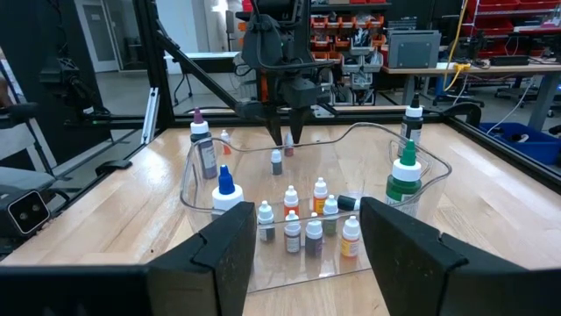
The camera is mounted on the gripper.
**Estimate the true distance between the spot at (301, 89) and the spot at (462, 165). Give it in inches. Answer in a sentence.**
The spot at (462, 165) lies at a distance from the spot at (301, 89) of about 12.6 in.

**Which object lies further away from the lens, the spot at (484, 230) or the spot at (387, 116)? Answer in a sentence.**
Comparing the spot at (484, 230) with the spot at (387, 116), the object at greater depth is the spot at (387, 116).

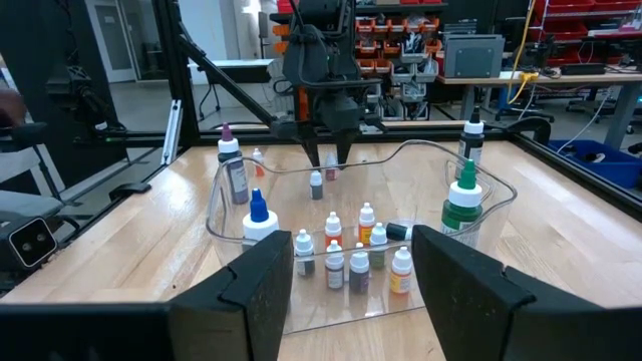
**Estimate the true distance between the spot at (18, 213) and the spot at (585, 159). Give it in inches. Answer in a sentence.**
The spot at (585, 159) lies at a distance from the spot at (18, 213) of about 110.0 in.

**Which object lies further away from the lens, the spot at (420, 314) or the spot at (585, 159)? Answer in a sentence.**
Comparing the spot at (420, 314) with the spot at (585, 159), the object at greater depth is the spot at (585, 159).

